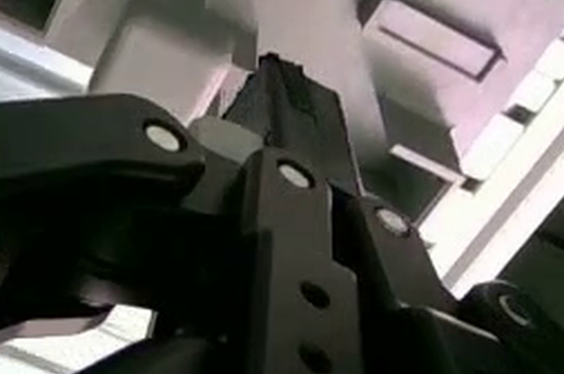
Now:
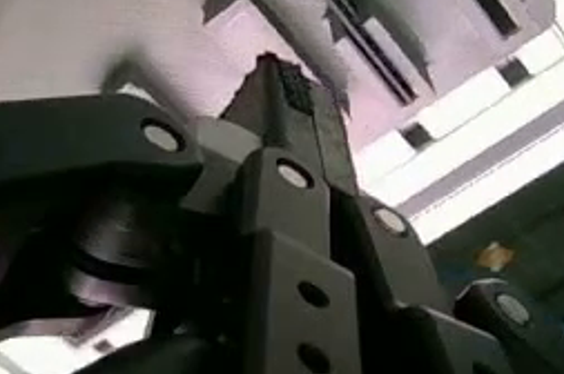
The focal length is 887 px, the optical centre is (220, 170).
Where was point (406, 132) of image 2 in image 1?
out of view
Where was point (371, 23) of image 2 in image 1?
out of view
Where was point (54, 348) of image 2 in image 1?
hidden
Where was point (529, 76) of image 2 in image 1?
out of view
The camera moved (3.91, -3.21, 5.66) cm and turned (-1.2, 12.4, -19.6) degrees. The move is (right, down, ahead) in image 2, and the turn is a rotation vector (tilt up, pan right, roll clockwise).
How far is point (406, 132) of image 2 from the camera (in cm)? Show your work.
In image 1: out of view, so can't triangulate
Depth ≈ 31.7 cm
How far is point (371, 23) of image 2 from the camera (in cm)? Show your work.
In image 1: out of view, so can't triangulate
Depth ≈ 26.0 cm
